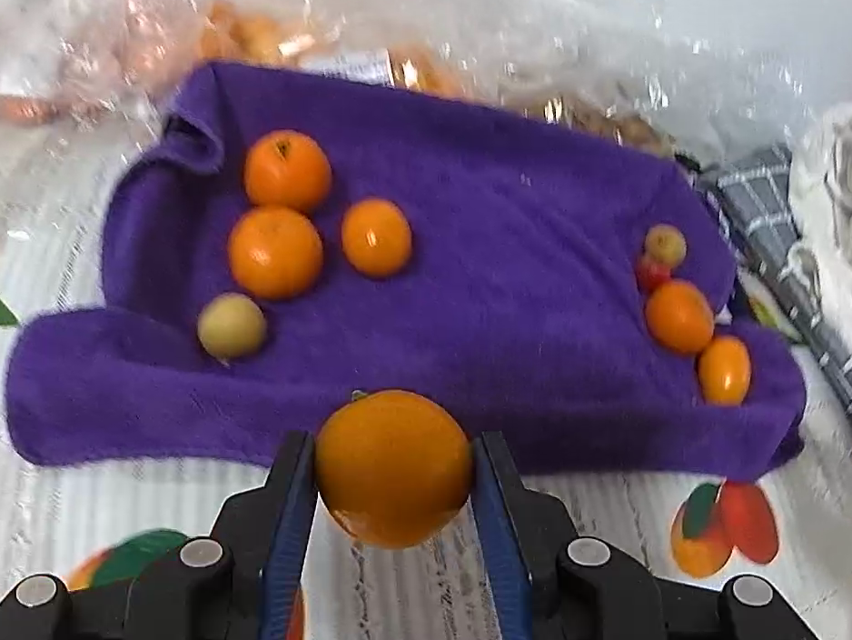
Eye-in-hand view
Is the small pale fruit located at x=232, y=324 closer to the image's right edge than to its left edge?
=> No
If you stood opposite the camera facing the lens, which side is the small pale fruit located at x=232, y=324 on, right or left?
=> Right
